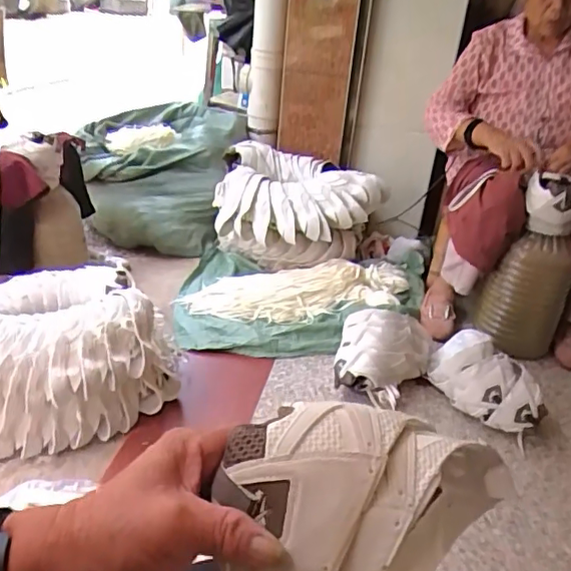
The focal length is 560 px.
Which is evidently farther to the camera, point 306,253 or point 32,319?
point 306,253

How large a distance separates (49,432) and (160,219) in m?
0.983

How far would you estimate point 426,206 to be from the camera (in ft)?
5.464

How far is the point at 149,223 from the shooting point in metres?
1.943

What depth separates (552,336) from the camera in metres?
1.389

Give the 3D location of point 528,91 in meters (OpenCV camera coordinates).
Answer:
(0.591, -0.471, 1.369)

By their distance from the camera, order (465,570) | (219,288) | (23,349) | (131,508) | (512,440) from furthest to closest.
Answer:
(219,288) → (512,440) → (23,349) → (465,570) → (131,508)

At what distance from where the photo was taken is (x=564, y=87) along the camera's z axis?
1.353 m

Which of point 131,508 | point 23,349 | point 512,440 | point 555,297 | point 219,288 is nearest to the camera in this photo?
point 131,508

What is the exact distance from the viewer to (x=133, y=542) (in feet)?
0.860

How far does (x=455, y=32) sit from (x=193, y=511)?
1551 millimetres

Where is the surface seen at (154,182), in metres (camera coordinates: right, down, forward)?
(-0.426, -0.334, 1.832)

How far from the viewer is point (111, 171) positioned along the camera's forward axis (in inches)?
76.58

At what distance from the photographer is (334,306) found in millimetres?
1493

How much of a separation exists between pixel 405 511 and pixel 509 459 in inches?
37.77

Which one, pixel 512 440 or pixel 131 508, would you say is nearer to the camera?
pixel 131 508

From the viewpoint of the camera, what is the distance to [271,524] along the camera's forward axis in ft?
0.907

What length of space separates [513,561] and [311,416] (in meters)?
0.808

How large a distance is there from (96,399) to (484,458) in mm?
905

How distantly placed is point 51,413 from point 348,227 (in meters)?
0.903

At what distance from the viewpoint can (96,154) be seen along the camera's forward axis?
7.027 ft

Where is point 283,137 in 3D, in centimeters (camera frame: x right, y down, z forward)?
(-0.5, -48.6, 185.0)

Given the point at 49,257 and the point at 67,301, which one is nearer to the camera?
the point at 67,301
